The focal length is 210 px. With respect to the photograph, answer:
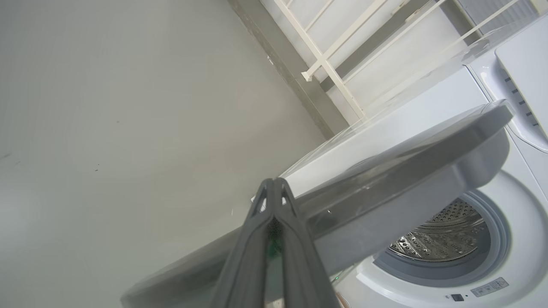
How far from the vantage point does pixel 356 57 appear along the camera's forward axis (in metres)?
1.256

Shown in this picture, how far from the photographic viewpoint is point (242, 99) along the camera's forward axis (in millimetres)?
1076

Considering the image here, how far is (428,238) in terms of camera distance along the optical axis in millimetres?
536

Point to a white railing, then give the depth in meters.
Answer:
(326, 66), 1.280 meters

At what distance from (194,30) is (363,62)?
0.975 metres

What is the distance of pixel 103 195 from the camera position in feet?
1.876

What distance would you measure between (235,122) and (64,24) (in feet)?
2.264

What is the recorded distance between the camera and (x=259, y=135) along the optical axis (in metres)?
1.046

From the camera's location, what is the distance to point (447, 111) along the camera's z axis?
0.344m

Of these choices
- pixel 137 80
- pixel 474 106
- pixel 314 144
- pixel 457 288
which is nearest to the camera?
pixel 474 106

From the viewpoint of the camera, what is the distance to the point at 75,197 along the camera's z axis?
529mm

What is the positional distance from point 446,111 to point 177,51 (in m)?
1.027

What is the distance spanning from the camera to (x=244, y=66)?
3.918 ft

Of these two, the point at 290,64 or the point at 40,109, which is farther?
the point at 290,64

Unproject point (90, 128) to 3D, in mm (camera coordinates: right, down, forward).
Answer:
(-551, -103, 611)

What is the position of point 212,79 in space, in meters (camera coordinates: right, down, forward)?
(-0.293, -0.403, 1.003)

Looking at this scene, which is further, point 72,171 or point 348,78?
point 348,78

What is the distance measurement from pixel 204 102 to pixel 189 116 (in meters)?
0.117
